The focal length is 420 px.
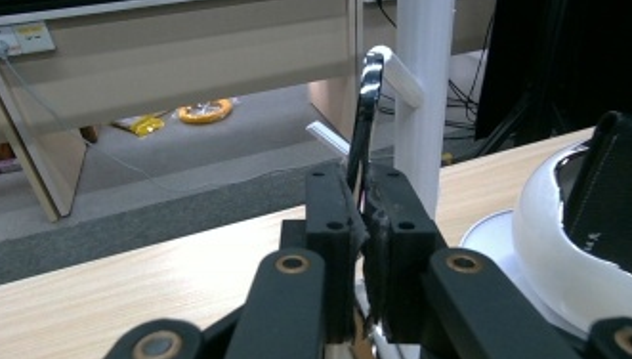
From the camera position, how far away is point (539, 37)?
1216 millimetres

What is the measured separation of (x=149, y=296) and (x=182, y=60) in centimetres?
113.9

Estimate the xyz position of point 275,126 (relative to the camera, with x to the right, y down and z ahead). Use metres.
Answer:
(-0.187, -0.246, 1.936)

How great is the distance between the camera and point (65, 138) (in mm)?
1503

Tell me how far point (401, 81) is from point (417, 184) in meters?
0.05

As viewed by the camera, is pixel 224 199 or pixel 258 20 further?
pixel 224 199

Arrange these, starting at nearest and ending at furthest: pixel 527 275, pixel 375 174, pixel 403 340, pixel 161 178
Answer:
pixel 403 340, pixel 375 174, pixel 527 275, pixel 161 178

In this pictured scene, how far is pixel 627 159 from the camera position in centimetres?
22.2

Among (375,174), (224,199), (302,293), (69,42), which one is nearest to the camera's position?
(302,293)

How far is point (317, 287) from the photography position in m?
0.07

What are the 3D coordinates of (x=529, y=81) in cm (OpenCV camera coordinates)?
(68.1, -31.3, 130.1)

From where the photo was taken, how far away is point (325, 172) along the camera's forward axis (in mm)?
111

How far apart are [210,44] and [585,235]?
1.29 meters

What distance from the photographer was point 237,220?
54.69 inches

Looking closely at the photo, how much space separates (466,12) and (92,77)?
135.7 centimetres

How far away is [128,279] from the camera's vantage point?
0.35 meters

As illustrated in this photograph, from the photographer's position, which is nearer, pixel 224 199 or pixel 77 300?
pixel 77 300

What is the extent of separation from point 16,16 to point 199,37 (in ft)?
1.56

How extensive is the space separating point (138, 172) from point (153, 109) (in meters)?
0.38

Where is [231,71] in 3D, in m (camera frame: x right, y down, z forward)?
(-0.287, -0.369, 1.408)

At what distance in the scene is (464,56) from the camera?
221.8 centimetres

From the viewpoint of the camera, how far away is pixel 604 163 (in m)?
0.22
